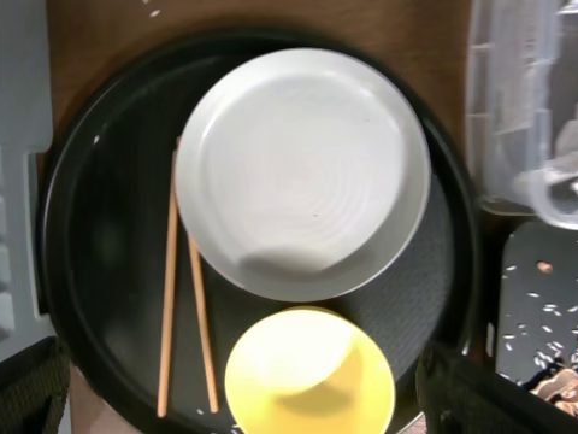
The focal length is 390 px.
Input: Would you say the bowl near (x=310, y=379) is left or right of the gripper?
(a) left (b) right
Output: (b)
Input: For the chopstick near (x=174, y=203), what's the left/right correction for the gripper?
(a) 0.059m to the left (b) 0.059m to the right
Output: (a)
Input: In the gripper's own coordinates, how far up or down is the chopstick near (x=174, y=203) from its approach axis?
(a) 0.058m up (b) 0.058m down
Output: (b)
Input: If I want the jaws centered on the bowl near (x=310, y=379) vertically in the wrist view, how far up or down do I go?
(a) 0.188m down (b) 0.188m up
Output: (a)
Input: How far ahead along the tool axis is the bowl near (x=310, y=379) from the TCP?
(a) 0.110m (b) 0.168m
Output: (b)
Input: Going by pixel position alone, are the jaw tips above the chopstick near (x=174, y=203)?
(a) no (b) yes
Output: (a)
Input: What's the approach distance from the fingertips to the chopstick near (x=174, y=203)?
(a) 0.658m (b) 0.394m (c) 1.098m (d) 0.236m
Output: (d)
